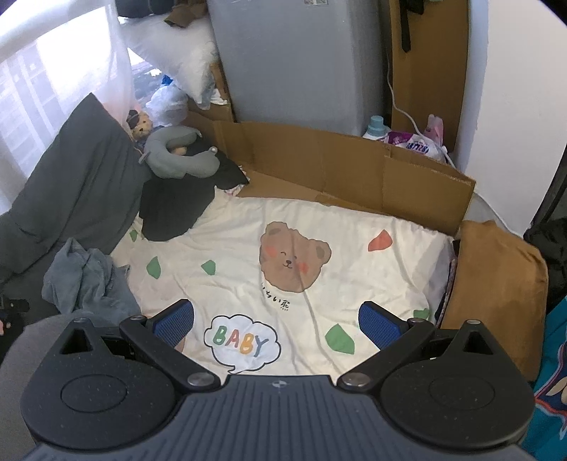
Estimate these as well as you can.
Give the range difference of the sheet @ (301,231) relative to the brown folded cloth @ (495,283). Give it in inches.
=> 13.2
So how far away from us is the black garment @ (177,206) in this picture in inches?
=> 31.5
Estimate how far the small plush bear @ (140,126) lies from the sheet @ (301,231) in the physical scene. Give it in inches.
=> 28.0
Point (56,214) is how far from the camera in inches?
=> 23.9
Between point (222,357) and the small plush bear @ (140,126), which is nearer the lens?
=> point (222,357)
Depth estimate for point (233,293), please. Give it in inches.
=> 24.9
